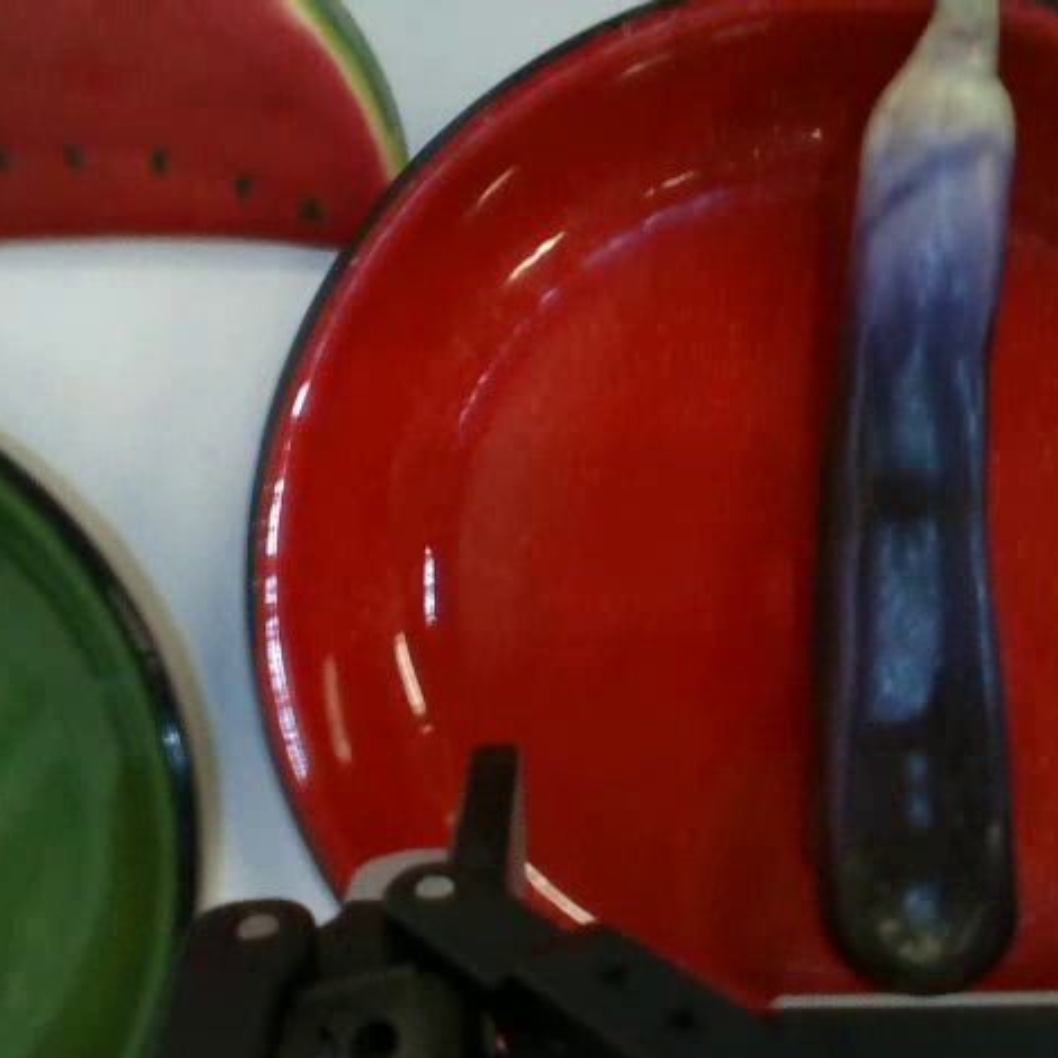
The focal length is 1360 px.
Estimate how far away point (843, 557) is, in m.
0.289
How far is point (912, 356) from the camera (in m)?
0.281
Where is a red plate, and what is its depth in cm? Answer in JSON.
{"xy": [590, 498], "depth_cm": 31.6}
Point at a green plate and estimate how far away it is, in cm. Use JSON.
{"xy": [39, 746], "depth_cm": 32.9}
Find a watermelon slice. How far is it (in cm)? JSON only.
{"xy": [97, 115], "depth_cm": 31.6}
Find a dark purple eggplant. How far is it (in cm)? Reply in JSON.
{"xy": [910, 611], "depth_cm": 28.2}
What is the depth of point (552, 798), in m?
0.317
